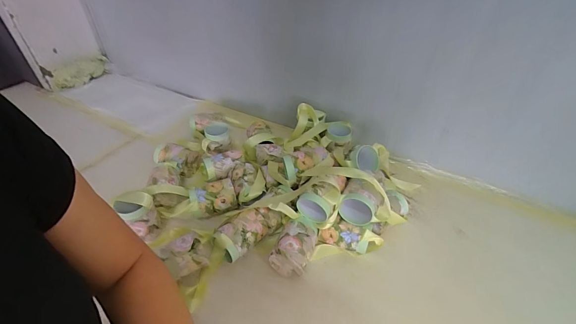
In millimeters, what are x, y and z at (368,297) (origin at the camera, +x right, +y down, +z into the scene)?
(146, 244, 517)

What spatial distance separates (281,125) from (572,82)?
2.371 feet

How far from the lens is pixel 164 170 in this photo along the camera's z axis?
2.190 ft

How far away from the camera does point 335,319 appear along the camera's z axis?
0.493 m

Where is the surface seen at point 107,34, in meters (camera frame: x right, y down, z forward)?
(-0.686, -0.485, 1.087)

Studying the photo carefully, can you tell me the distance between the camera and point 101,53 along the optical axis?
3.742 ft

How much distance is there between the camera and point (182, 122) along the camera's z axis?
38.60 inches

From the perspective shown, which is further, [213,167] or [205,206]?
[213,167]

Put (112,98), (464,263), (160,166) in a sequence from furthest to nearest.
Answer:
(112,98) > (160,166) > (464,263)

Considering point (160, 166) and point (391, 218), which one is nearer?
point (391, 218)

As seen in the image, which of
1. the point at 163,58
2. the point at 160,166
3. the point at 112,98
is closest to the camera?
the point at 160,166

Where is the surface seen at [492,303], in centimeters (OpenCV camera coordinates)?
(35.8, 24.8, 49.9)

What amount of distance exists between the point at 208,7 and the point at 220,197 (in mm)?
461

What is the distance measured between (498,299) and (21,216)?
67.3 cm

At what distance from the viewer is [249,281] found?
1.785 ft

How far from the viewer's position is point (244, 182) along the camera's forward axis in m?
0.649

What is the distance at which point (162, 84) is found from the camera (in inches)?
43.47

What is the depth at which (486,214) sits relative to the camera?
0.657m

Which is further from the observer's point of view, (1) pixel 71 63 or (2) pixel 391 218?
(1) pixel 71 63

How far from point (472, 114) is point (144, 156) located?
909 millimetres

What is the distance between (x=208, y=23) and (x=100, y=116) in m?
0.523

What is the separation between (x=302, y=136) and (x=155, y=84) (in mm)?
699

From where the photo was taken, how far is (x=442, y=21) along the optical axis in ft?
1.881
